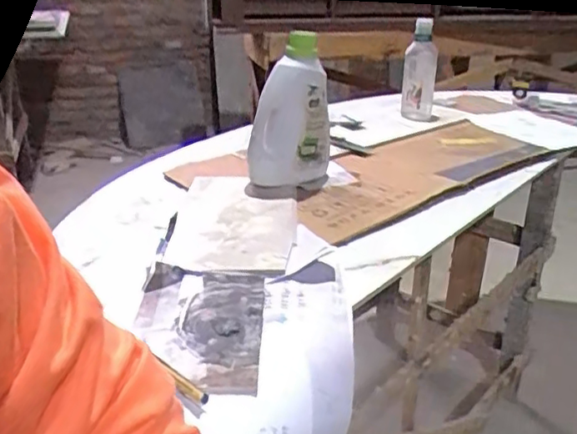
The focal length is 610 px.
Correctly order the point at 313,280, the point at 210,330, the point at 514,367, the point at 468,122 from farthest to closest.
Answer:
the point at 514,367 → the point at 468,122 → the point at 313,280 → the point at 210,330

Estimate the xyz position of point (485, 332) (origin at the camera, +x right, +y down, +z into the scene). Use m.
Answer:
(0.570, 0.334, 1.776)

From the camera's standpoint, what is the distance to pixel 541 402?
171.2cm

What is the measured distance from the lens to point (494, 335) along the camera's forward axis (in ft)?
5.780

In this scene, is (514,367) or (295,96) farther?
(514,367)

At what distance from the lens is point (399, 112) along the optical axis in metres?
1.446

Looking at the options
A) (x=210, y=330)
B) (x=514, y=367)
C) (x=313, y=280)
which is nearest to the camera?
(x=210, y=330)

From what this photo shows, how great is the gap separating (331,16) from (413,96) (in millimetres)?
483

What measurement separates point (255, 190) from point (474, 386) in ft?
4.006

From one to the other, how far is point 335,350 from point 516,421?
3.813 feet

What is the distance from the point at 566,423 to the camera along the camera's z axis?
1.676 m

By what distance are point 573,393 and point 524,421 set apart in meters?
0.179

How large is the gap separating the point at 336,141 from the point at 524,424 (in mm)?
1018

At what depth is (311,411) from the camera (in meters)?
0.699

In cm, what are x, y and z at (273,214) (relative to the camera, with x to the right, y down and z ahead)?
(-2.4, -0.3, 99.7)

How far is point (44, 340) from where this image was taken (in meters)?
0.263

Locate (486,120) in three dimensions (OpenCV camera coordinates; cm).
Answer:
(46.5, -22.6, 144.3)

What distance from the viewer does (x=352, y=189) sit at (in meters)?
1.101

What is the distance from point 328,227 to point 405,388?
36.7 centimetres

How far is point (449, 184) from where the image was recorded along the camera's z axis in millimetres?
1099

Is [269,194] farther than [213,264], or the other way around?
[269,194]

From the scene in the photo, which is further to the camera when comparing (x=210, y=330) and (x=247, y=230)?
(x=247, y=230)

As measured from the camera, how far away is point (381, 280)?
34.08 inches
